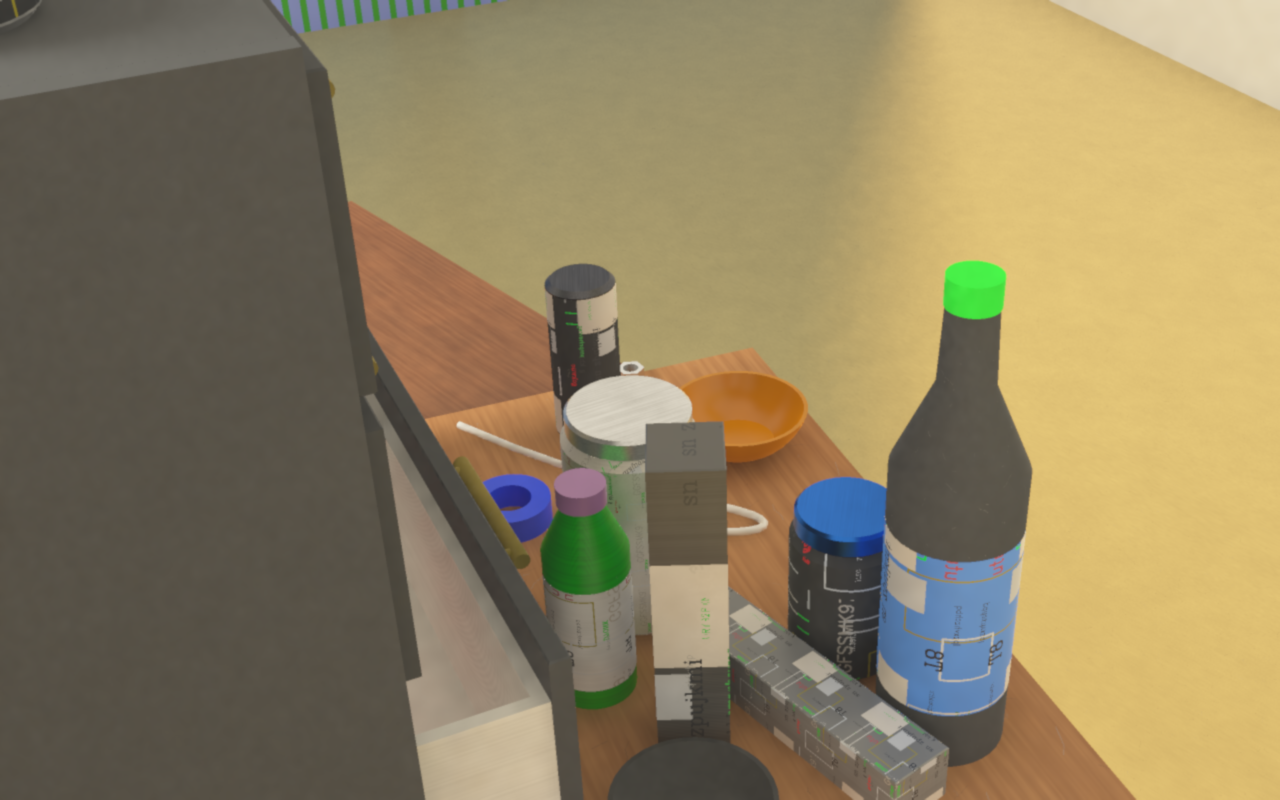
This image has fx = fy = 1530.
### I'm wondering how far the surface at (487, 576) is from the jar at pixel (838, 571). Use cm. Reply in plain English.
The direct distance between the jar at pixel (838, 571) and the surface at (487, 576) works out to 21.2 centimeters.

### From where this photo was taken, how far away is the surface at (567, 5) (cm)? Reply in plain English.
The z-distance from the camera to the surface at (567, 5) is 447.4 centimeters.

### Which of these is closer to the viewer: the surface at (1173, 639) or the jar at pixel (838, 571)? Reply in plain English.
Of the two, the surface at (1173, 639) and the jar at pixel (838, 571), the one nearest the camera is the jar at pixel (838, 571).

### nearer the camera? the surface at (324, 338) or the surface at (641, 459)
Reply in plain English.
Of the surface at (324, 338) and the surface at (641, 459), the one in front from the camera's view is the surface at (324, 338).

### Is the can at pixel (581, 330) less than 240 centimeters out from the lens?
yes

